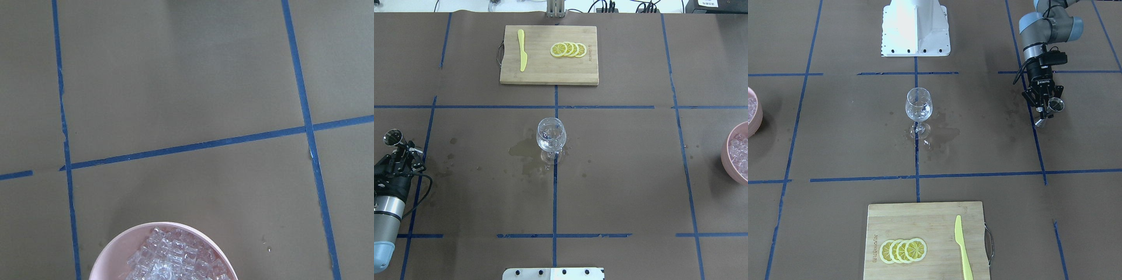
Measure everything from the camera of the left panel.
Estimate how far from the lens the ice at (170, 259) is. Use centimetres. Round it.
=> 38
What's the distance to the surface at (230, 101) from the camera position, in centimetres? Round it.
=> 43
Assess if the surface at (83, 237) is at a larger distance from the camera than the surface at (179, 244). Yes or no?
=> Yes
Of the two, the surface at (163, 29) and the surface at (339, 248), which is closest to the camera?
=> surface at (339, 248)
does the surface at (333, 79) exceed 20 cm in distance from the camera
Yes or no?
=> Yes
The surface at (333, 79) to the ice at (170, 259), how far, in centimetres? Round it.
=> 36
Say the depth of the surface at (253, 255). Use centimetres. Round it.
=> 41
